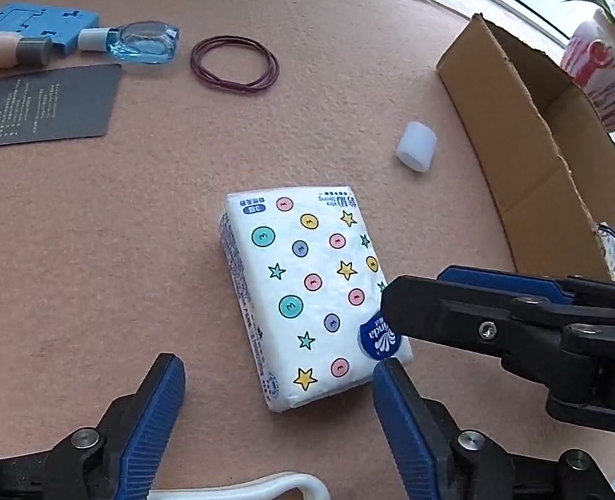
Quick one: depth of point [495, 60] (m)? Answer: It's 0.229 metres away.
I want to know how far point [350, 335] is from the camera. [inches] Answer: Point [350, 335] sits about 5.0 inches away.
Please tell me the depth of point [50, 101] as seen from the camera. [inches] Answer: That's 5.8 inches.
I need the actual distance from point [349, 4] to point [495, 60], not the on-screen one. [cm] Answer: Approximately 14.1 centimetres.
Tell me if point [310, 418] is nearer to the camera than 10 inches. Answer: Yep
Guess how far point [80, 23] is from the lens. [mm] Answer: Depth: 165 millimetres.
